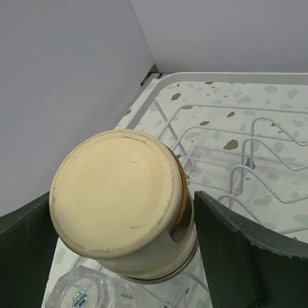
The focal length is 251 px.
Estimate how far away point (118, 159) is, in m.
0.121
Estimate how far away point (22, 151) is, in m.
0.356
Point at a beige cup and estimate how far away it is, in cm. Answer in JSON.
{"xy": [116, 192], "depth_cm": 11.2}
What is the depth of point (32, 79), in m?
0.346
